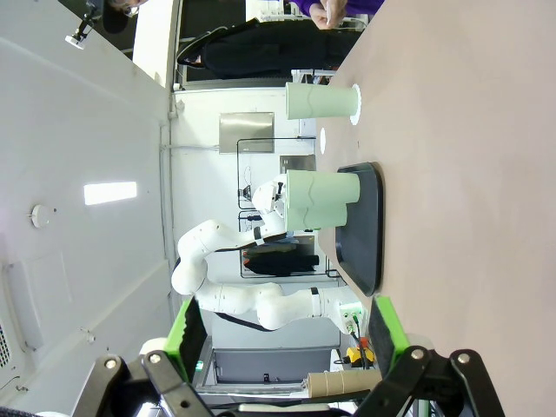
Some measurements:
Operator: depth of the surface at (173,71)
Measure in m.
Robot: 3.950m.
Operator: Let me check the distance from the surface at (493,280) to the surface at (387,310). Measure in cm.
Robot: 20.5cm.
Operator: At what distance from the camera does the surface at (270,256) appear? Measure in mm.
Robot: 4438mm.
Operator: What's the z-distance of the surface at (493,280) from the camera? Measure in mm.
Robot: 244mm.
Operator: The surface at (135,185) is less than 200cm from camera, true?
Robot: No.
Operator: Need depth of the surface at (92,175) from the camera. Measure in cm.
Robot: 239.1cm.
